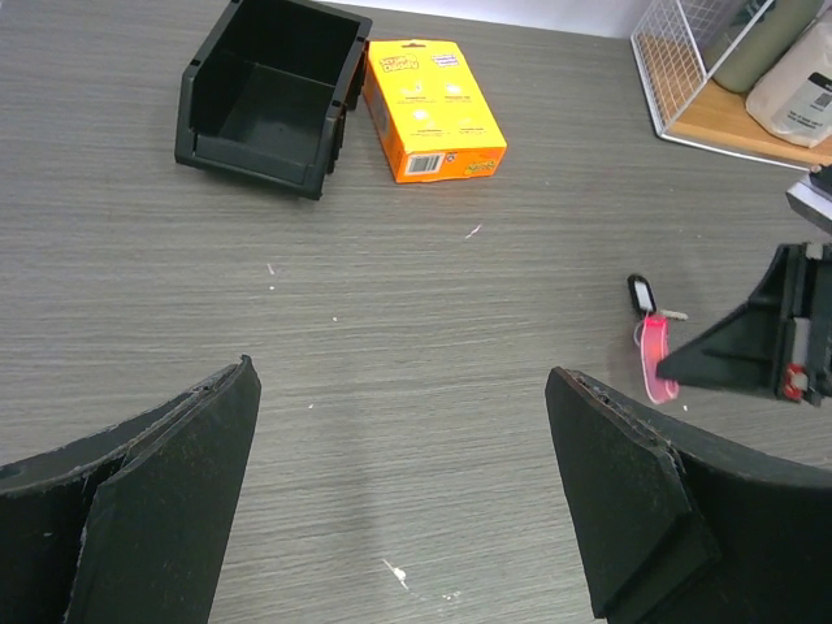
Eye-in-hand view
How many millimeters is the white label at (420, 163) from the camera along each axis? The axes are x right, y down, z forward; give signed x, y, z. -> 3, -137, 461
